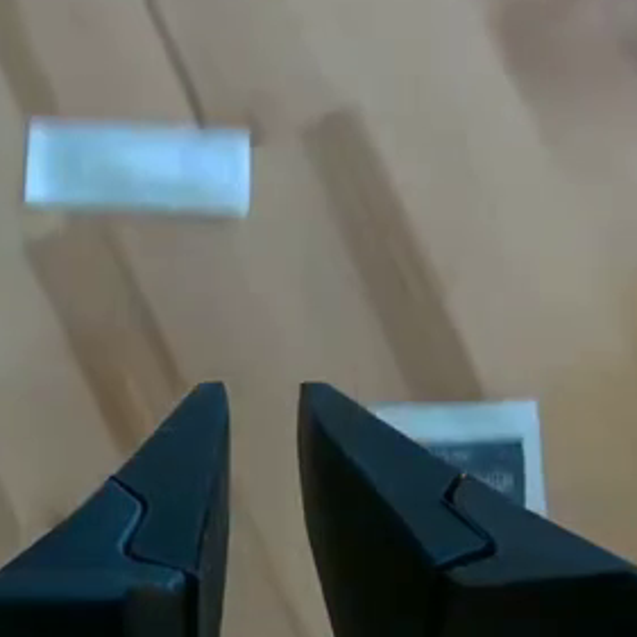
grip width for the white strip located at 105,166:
0.023 m
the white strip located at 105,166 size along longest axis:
0.060 m
